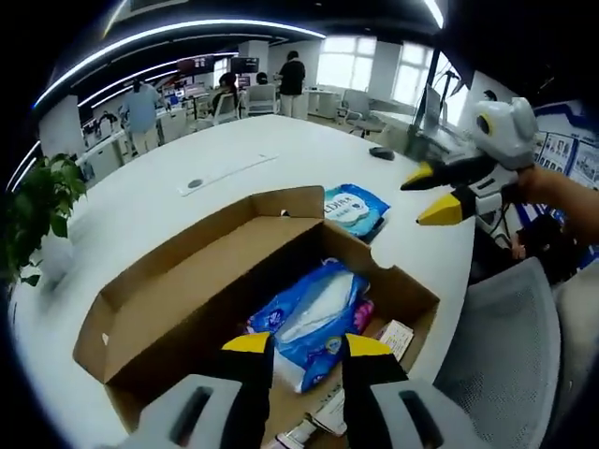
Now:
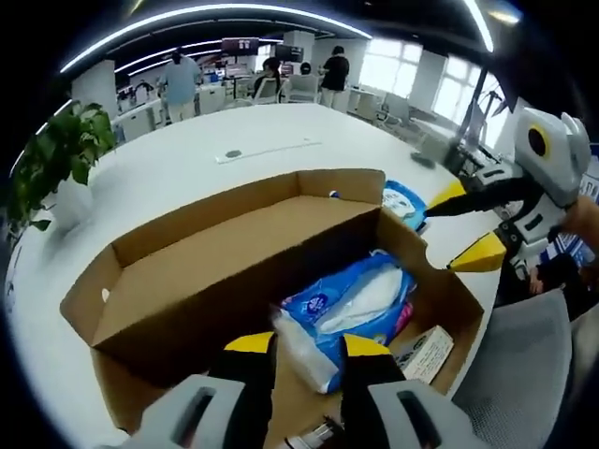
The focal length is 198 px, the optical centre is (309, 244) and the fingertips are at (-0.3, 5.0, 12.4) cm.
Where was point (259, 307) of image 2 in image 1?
[229, 328]
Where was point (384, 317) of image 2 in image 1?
[336, 321]
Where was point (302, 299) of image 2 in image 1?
[264, 315]
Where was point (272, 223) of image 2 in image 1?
[233, 248]
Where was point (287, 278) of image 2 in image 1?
[251, 297]
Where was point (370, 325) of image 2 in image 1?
[324, 329]
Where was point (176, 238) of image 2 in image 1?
[155, 277]
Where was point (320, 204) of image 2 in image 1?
[274, 224]
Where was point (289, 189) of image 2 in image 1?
[246, 212]
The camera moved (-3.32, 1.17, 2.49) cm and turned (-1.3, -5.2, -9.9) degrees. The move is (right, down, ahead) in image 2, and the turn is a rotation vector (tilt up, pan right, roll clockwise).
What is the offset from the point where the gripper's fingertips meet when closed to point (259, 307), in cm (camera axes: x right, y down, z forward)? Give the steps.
Same point in image 1: (229, 328)
Lens distortion: too large to triangulate
Estimated depth ≈ 15.2 cm
Right of the camera ≈ -4.0 cm
Down from the camera ≈ 5.2 cm
Offset = (right, down, depth) − fingertips = (-4.0, 5.2, 15.2) − (-0.3, 5.0, 12.4) = (-3.7, 0.2, 2.8) cm
Between the fingers? no
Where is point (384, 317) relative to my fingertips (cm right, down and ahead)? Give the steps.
Same point in image 1: (336, 321)
Lens distortion: too large to triangulate
Estimated depth ≈ 14.4 cm
Right of the camera ≈ 6.1 cm
Down from the camera ≈ 5.9 cm
Offset = (right, down, depth) − fingertips = (6.1, 5.9, 14.4) − (-0.3, 5.0, 12.4) = (6.4, 0.9, 2.0) cm
Between the fingers? no
